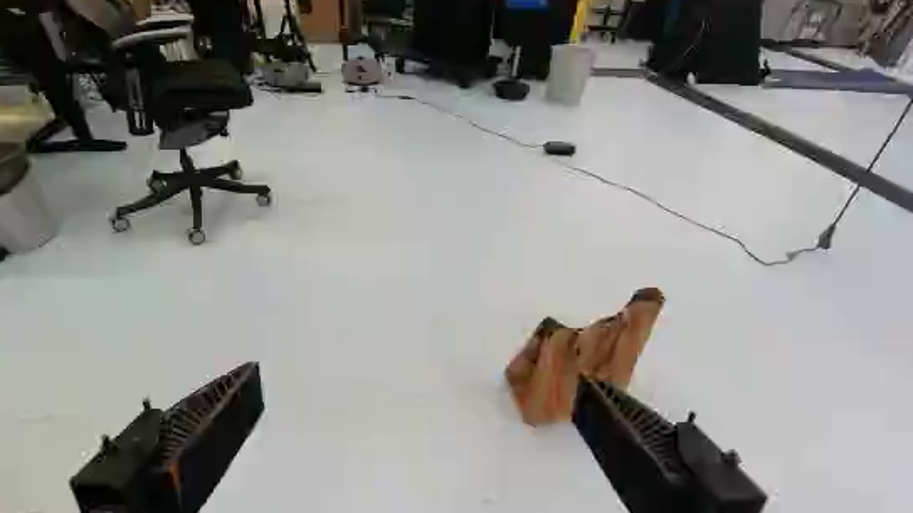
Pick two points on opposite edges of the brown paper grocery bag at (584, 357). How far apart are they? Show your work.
Real span ≈ 41.6 cm
Endpoints: (511, 390), (652, 327)
Span in pixels = √((652 − 511)² + (390 − 327)²) = 154 px
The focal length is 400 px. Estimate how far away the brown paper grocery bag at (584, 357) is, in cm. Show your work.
Depth = focal length × real span / span in pixels = 400 × 41.6 / 154 = 108.1 cm
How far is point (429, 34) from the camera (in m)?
3.716
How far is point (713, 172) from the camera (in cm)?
245.7
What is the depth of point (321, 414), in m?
1.133
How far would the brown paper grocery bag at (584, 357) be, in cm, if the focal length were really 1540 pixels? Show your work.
Depth = focal length × real span / span in pixels = 1540 × 41.6 / 154 = 416.0 cm
